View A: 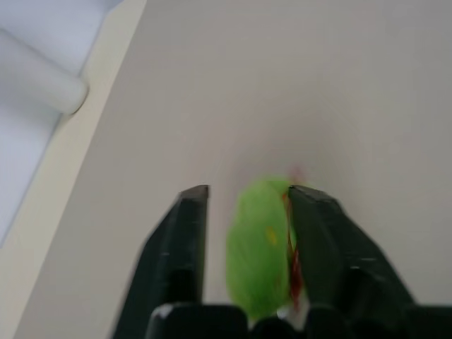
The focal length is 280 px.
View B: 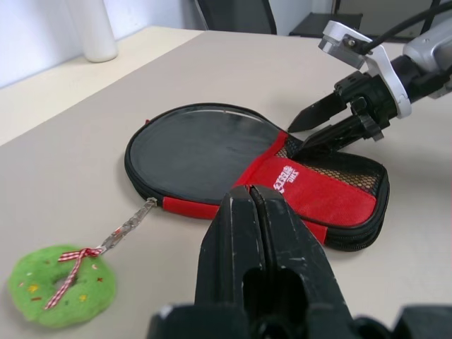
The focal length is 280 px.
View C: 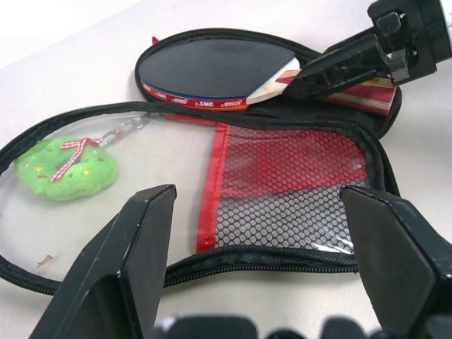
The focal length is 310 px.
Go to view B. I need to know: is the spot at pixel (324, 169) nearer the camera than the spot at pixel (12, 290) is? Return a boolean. false
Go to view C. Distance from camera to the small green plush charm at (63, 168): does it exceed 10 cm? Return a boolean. true
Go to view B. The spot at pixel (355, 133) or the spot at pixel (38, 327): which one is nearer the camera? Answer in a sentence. The spot at pixel (38, 327) is closest.
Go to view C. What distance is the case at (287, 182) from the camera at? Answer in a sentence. The depth is 20.1 cm.
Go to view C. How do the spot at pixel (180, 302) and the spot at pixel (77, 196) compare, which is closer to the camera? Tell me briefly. The spot at pixel (180, 302), I think.
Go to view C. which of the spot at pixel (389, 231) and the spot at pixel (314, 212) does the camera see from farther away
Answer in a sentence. The spot at pixel (314, 212) sits farther back.
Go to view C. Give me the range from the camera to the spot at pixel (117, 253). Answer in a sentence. It's roughly 6.4 cm from the lens.
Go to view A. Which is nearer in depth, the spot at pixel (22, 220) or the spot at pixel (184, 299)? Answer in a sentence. It's the spot at pixel (184, 299).
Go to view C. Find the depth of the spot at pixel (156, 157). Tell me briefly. Close to 23.5 cm.
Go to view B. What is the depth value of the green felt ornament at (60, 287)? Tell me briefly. Depth: 19.0 cm.
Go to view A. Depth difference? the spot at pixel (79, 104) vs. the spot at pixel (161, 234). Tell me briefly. Around 47.4 cm deeper.
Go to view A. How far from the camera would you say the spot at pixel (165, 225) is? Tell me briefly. Depth: 7.6 cm.
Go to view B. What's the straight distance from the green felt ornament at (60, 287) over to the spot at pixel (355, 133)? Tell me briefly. Just about 27.1 cm.
